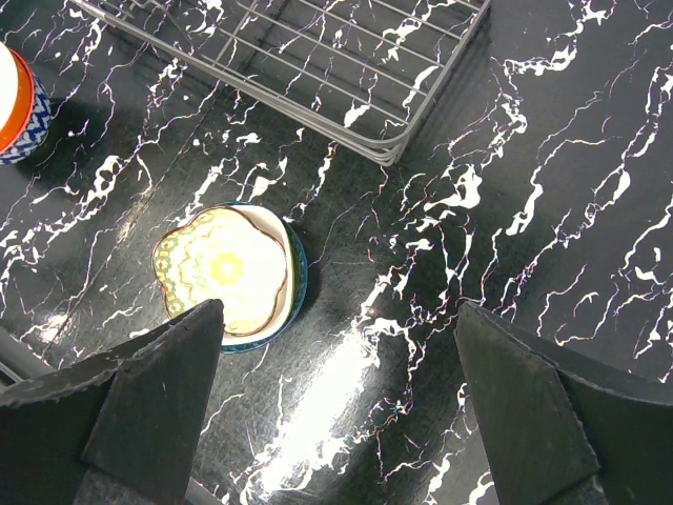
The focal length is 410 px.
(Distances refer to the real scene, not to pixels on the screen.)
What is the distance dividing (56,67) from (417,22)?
0.375 meters

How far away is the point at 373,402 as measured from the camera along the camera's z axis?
353 mm

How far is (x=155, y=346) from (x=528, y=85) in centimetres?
38.8

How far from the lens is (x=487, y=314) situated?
0.127 m

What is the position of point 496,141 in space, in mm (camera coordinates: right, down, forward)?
(140, -103, 367)

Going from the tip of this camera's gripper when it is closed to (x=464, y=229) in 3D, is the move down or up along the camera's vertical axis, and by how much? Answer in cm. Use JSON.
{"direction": "up", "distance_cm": 4.3}

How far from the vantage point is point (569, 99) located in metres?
0.364

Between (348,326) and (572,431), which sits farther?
(348,326)

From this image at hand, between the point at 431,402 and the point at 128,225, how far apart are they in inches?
12.82

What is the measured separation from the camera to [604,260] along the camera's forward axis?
345 mm

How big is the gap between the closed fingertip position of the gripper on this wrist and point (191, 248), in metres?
0.202

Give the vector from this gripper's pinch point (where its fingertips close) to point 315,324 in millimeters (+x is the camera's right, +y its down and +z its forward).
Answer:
(-20, 41, 218)

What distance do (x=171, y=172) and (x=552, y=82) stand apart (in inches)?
14.34

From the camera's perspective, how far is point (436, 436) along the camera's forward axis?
13.57 inches

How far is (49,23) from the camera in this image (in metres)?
0.434

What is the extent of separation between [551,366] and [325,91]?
35.9 cm

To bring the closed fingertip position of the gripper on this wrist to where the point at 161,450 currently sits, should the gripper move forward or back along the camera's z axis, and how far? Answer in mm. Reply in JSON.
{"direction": "back", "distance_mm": 50}

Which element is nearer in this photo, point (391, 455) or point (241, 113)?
point (391, 455)

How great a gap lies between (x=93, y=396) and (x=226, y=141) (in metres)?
0.357

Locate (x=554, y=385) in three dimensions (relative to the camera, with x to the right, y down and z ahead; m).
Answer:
(0.042, 0.025, 0.080)

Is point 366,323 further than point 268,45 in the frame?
No

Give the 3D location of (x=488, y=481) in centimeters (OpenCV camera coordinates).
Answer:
(12.2, 18.5, 33.6)

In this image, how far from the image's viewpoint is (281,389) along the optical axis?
36.4cm

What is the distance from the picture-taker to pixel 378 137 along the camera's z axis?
14.97 inches

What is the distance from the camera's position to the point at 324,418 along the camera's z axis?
35.7 centimetres

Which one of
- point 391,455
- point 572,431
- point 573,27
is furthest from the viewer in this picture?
point 573,27

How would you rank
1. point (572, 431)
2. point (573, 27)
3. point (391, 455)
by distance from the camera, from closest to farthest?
point (572, 431), point (391, 455), point (573, 27)
